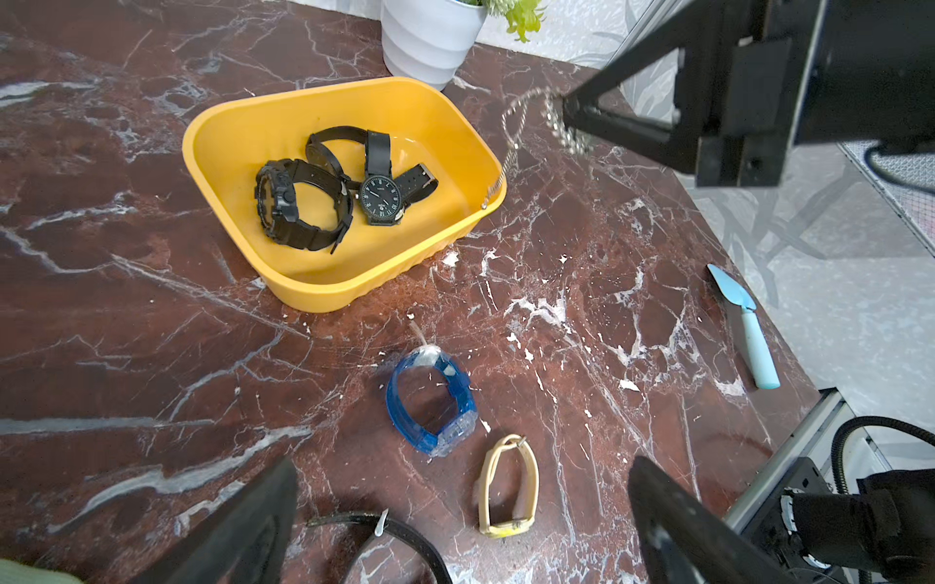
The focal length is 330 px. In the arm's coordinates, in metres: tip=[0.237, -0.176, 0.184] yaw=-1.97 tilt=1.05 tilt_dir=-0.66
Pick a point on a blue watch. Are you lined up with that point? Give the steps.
Blue watch: at (436, 445)
Going straight down, the gripper lands at: (365, 485)
Error right in the picture ≈ 0.041 m
Error up in the picture ≈ 0.023 m
Picture right, in the arm's axes = (cos(yaw), sin(yaw)) = (cos(-1.97), sin(-1.97)) = (-0.389, -0.921)
Picture up, in the arm's axes = (-sin(yaw), cos(yaw)) = (0.921, -0.389)
Move = error right * picture right + error up * picture up = 0.041 * (-0.389, -0.921) + 0.023 * (0.921, -0.389) = (0.005, -0.047) m
Target = tip + move = (0.237, -0.176) + (0.005, -0.047) = (0.242, -0.223) m
Length of the move = sqrt(0.005^2 + (-0.047)^2) = 0.047 m
Lined up (within 0.02 m)? 0.047 >= 0.02, so no
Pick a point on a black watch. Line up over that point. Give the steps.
Black watch: at (287, 229)
Going straight down, the gripper lands at: (365, 485)
Error right in the picture ≈ -0.087 m
Error up in the picture ≈ 0.160 m
Picture right, in the arm's axes = (cos(yaw), sin(yaw)) = (cos(-1.97), sin(-1.97)) = (-0.389, -0.921)
Picture up, in the arm's axes = (-sin(yaw), cos(yaw)) = (0.921, -0.389)
Move = error right * picture right + error up * picture up = -0.087 * (-0.389, -0.921) + 0.160 * (0.921, -0.389) = (0.181, 0.018) m
Target = tip + move = (0.237, -0.176) + (0.181, 0.018) = (0.418, -0.158) m
Length of the move = sqrt(0.181^2 + 0.018^2) = 0.182 m
Lined up already (within 0.02 m)? 0.182 >= 0.02, so no
